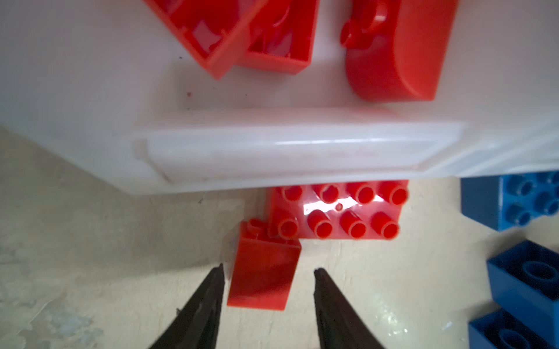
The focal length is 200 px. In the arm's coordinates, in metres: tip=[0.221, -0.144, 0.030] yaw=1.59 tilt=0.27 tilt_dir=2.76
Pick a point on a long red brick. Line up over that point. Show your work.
Long red brick: pixel (333, 208)
Spot straight below the gripper: (267, 272)
Gap right in the picture ≈ 0.030 m
Gap up in the picture ≈ 0.034 m
Picture right, in the arm's axes = (cos(yaw), sin(yaw)) = (cos(1.59), sin(1.59)) = (-0.019, 1.000)
Picture up, in the arm's axes = (-sin(yaw), cos(yaw)) = (-1.000, -0.019)
Move = gap right × picture right + gap up × picture up = 0.030 × (-0.019, 1.000) + 0.034 × (-1.000, -0.019) = (-0.035, 0.029) m
New position = tip + move = (0.221, -0.144) + (-0.035, 0.029) = (0.186, -0.115) m
Length of the move = √((-0.035)² + 0.029²) = 0.045 m
Lined up before the move (within 0.02 m)? 0.045 ≥ 0.02, so no
